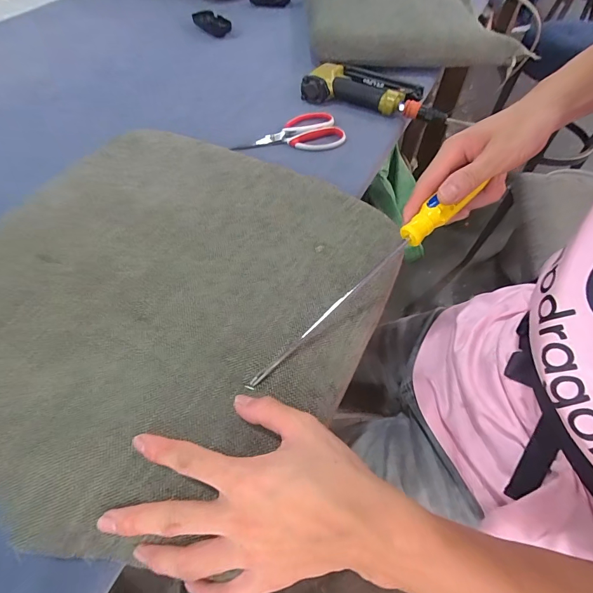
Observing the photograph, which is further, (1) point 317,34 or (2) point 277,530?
(1) point 317,34

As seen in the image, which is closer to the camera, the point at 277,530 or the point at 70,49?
the point at 277,530

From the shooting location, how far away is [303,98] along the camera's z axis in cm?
69.2

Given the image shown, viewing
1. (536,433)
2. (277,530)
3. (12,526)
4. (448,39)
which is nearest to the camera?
(277,530)

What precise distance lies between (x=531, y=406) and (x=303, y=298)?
240mm

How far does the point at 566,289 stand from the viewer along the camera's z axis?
11.88 inches

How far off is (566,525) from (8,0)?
2.302 metres

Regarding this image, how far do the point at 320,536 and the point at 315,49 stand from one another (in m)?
0.792

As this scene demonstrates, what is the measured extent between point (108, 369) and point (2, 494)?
0.362ft

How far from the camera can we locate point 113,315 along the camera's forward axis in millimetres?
352

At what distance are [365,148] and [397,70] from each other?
0.264 meters

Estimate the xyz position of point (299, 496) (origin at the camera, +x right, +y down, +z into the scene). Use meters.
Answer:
(0.002, 0.129, 0.240)

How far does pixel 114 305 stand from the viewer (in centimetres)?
35.7

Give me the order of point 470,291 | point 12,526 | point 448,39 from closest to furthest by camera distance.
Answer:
point 12,526 < point 448,39 < point 470,291

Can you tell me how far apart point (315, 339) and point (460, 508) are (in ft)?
0.787

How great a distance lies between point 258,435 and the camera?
299 millimetres

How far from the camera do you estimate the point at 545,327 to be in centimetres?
31.1

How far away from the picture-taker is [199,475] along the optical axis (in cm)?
25.8

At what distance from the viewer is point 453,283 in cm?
137.5

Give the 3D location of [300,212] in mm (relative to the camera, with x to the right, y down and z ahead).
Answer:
(5, -98, 435)

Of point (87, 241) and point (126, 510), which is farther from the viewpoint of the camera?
point (87, 241)

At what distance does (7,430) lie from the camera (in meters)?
0.292

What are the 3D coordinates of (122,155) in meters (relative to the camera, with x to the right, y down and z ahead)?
(-0.230, -0.187, 0.492)
